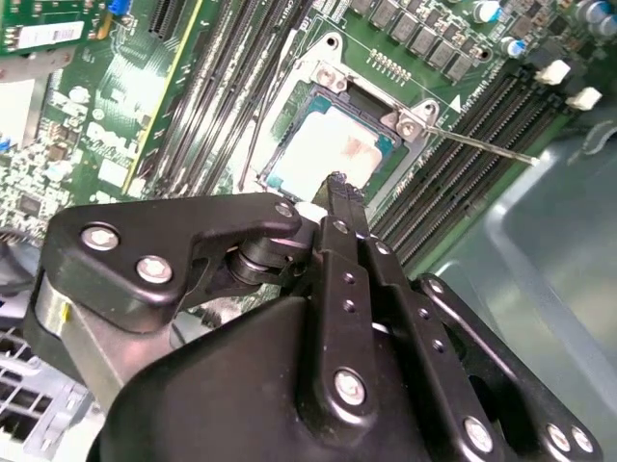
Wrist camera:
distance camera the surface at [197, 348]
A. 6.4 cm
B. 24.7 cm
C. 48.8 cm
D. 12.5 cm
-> A
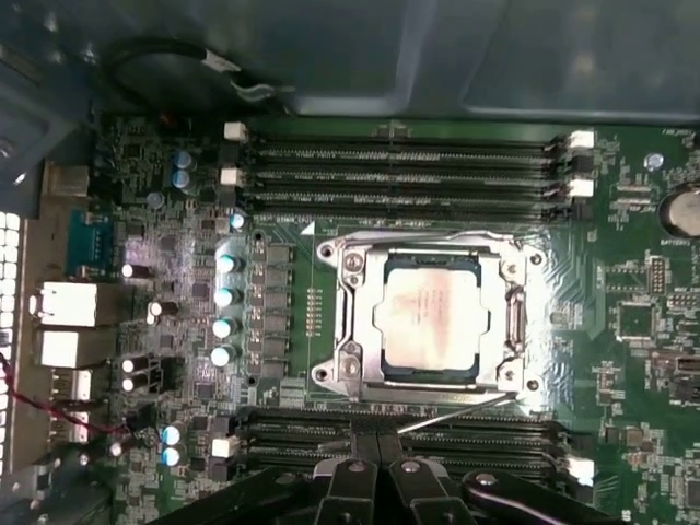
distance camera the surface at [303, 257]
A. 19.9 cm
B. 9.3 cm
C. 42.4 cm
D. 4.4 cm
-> A
